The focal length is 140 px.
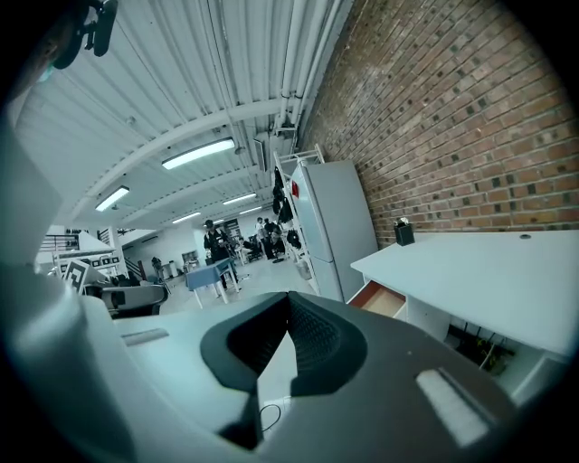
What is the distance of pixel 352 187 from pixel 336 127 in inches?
29.75

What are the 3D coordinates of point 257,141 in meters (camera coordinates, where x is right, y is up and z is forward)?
(-0.546, 1.488, 2.139)

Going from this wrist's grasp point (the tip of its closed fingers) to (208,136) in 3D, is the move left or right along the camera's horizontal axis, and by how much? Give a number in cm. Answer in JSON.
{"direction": "left", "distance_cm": 135.2}

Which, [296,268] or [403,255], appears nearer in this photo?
[403,255]

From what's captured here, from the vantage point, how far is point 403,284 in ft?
1.278

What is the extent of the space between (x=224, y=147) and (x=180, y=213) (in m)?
3.491

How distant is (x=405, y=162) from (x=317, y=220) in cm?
76.9

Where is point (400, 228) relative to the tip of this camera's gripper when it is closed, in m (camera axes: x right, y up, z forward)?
(0.661, 0.041, 0.563)

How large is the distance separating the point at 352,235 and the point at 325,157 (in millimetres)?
1197

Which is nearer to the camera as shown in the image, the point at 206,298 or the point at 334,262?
the point at 334,262

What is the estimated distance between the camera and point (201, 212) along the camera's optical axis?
3.997 metres

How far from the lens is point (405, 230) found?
658 mm

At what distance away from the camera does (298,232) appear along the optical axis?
5.292 ft

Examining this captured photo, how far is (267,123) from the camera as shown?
6.832 ft

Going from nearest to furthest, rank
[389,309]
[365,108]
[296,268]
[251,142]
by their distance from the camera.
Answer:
1. [389,309]
2. [365,108]
3. [251,142]
4. [296,268]

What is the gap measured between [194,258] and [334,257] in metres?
4.478

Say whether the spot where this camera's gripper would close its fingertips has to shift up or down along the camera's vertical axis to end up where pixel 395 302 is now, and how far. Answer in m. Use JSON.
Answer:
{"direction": "down", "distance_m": 0.341}

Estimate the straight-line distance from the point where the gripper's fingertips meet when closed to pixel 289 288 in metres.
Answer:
2.386

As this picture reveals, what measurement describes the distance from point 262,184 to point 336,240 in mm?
3854

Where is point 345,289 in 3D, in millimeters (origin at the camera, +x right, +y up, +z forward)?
(492, -554, 1077)

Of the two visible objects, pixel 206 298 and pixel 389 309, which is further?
pixel 206 298

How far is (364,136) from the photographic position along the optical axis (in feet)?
3.184

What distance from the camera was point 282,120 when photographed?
1642 millimetres

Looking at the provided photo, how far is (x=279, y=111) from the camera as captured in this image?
164.8cm

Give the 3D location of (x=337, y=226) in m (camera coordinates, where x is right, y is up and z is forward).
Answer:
(0.408, -0.001, 1.091)

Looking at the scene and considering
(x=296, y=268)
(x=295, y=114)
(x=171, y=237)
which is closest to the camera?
(x=295, y=114)

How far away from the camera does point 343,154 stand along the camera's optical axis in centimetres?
134.1
